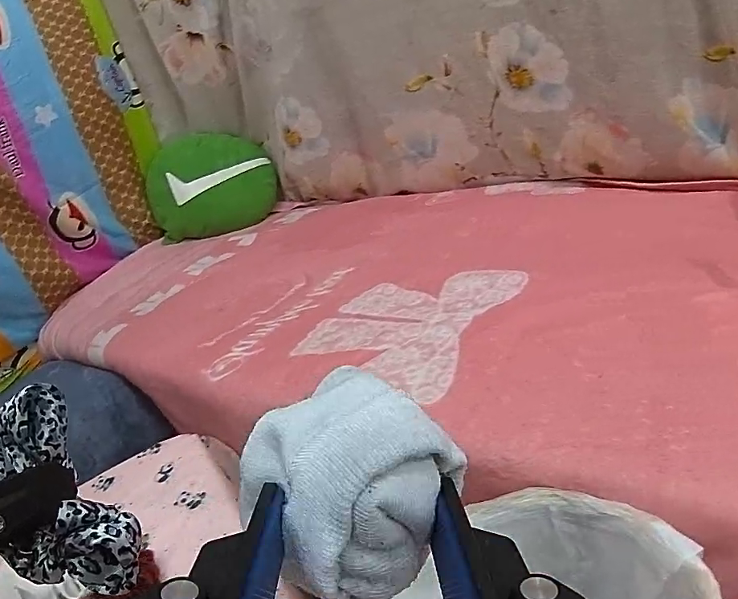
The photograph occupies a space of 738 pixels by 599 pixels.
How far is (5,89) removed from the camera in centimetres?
83.0

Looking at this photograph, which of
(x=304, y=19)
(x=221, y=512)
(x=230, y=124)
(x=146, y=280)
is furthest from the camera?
(x=230, y=124)

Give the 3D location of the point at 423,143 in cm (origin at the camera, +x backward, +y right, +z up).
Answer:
(-100.9, 11.4, 33.0)

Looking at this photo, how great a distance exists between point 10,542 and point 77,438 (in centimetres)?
72.8

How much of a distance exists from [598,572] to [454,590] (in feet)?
1.108

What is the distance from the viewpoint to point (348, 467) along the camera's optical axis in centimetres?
10.1

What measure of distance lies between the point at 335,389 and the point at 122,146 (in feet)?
4.167

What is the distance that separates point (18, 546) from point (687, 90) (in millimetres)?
943

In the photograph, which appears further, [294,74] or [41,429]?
[294,74]

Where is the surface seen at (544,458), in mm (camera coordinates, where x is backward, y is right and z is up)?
(-347, 134, -116)

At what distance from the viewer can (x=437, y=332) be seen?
54.0 centimetres

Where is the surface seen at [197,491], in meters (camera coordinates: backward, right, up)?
(-0.461, -0.177, -0.192)

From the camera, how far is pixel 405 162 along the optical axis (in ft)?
3.489

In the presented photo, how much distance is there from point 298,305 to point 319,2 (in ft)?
2.205

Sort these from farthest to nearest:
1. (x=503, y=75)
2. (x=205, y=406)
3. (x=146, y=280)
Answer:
(x=146, y=280) > (x=503, y=75) > (x=205, y=406)

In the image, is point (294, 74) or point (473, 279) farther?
point (294, 74)

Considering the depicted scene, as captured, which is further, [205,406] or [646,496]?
[205,406]

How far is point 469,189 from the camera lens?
988 mm

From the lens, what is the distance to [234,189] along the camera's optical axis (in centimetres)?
122.4

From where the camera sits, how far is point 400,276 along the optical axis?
2.286ft

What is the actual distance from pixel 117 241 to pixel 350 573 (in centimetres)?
124.8

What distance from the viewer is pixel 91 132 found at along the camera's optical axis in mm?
1056

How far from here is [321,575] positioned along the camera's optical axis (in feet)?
0.312
